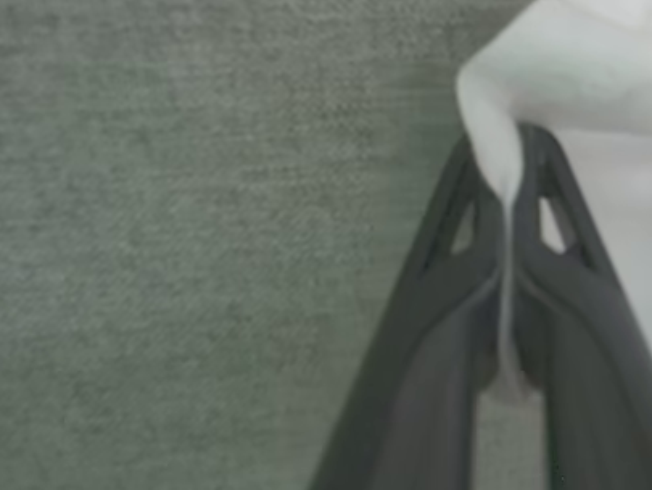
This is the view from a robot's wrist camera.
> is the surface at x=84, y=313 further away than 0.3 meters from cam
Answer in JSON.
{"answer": false}
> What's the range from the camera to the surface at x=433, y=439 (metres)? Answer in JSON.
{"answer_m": 0.068}
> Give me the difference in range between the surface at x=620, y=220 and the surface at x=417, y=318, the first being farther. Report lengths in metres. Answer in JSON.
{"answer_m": 0.035}
